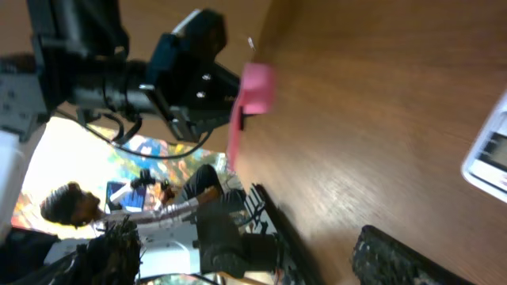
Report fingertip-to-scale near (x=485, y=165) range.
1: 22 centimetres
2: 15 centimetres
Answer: 1: 22 centimetres
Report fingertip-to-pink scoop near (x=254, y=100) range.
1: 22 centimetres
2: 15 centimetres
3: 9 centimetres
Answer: 2: 15 centimetres
